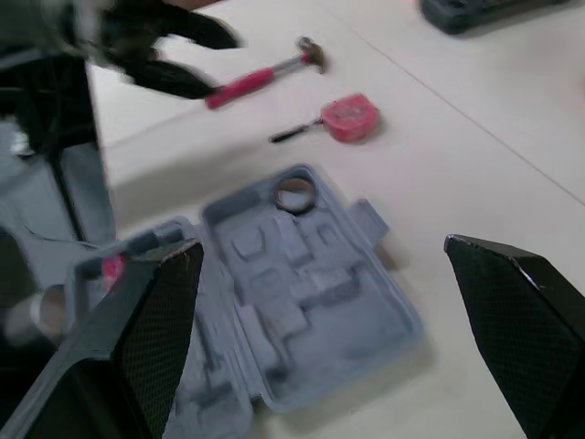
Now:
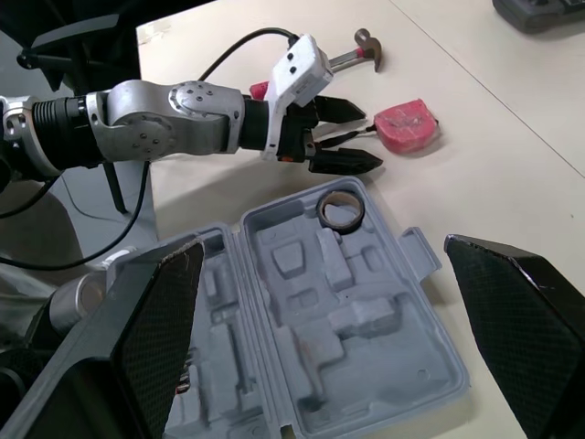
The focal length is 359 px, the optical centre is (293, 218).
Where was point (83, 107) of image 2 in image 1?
moved
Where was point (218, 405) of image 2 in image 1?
[187, 386]
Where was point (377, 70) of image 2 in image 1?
[320, 72]
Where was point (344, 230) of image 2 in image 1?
[299, 211]
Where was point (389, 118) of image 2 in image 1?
[333, 110]
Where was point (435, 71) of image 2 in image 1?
[373, 69]
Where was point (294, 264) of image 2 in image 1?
[254, 248]
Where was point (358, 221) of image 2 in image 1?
[312, 202]
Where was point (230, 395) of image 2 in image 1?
[198, 375]
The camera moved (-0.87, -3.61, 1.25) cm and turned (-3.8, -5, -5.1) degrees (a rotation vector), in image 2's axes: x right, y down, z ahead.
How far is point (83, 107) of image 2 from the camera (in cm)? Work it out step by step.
In image 1: it moved, so can't triangulate
Depth ~ 29.4 cm
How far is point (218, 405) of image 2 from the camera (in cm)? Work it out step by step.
In image 1: (187, 386)
Lens distortion: small
With the camera's turn undone = (187, 386) rotated by (3.8, 5, 5.1) degrees = (210, 346)
Disparity in y = 346 - 405 = -59 px
Pixels from centre = 346 - 218 = 128 px
Depth = (focal length * move down - pixels from centre * move ahead) / disparity = (359 * (-3.61) - 128 * 1.25) / (-59) = (-1295.99 - 160) / (-59) = -1455.99 / (-59) = 24.7 cm
